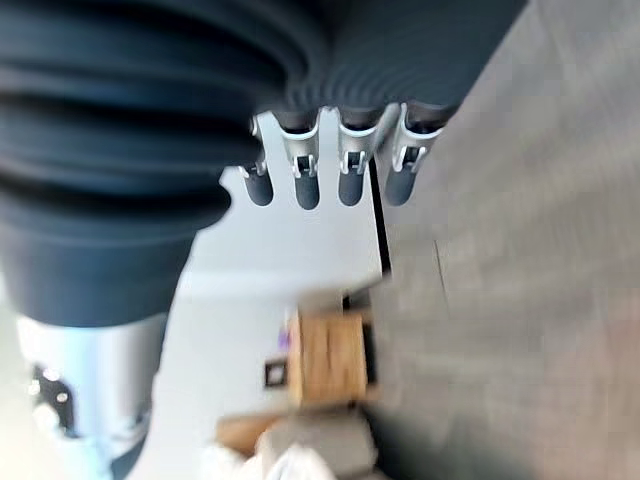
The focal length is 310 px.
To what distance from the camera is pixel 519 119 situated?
2.428 ft

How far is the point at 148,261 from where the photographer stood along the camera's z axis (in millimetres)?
77

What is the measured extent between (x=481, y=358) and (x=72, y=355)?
3.168ft

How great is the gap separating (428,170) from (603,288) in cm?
58.8

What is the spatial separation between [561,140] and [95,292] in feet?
2.803

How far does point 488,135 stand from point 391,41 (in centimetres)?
91.7

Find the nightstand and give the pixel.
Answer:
[330,359]

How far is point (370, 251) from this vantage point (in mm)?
1259

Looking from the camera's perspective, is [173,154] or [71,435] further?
[71,435]

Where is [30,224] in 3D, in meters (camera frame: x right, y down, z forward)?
(-0.053, -0.006, 0.062)

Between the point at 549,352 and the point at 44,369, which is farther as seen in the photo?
the point at 549,352

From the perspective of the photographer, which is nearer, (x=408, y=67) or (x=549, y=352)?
(x=408, y=67)

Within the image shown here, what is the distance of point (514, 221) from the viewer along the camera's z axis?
760 millimetres

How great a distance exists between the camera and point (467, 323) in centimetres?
89.1

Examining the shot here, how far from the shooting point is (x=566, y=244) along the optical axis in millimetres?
647

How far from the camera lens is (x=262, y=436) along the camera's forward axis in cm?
128.9

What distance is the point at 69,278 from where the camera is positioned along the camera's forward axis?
7.1 centimetres

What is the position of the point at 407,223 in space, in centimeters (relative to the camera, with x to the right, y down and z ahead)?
(37.3, -11.5, 114.3)
